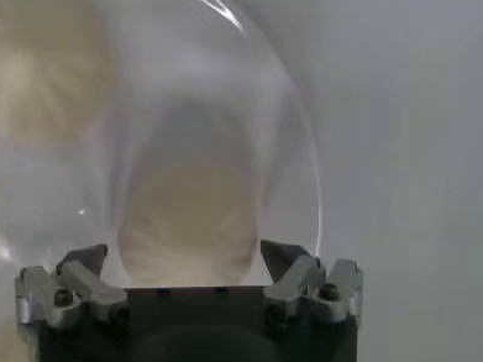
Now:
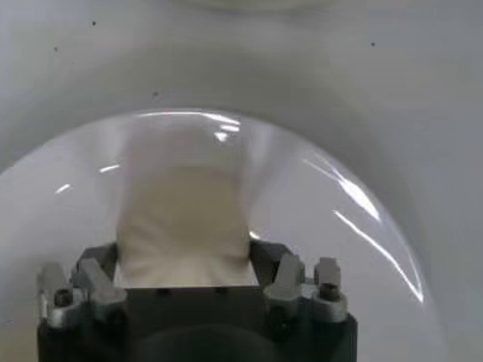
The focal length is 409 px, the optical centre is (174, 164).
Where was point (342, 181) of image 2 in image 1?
[221, 6]
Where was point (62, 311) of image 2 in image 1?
on the gripper
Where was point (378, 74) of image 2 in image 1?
out of view
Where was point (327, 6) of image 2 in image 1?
out of view
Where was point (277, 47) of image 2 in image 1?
out of view
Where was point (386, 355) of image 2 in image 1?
[272, 198]
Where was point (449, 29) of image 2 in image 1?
out of view
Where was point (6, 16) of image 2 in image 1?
out of view
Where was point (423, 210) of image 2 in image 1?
[314, 53]
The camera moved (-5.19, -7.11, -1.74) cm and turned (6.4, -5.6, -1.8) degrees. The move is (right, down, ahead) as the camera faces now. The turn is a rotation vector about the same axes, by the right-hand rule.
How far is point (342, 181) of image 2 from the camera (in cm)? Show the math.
Match in image 1: (221, 6)
Lens distortion: small
Without the rotation = (221, 6) rotated by (-6.4, 5.6, 1.8) degrees = (264, 57)
Parallax in y = 57 − 181 = -124 px
Pixels from centre = 57 − 164 = -107 px
Depth = (focal length × move down − pixels from centre × move ahead) ÷ parallax = (409 × (-7.11) − (-107) × (-1.74)) ÷ (-124) = (-2907.99 − 186.18) ÷ (-124) = -3094.17 ÷ (-124) = 25.0 cm
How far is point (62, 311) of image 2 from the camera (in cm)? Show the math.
Match in image 1: it moves with the camera, so can't triangulate
Depth ≈ 14.2 cm
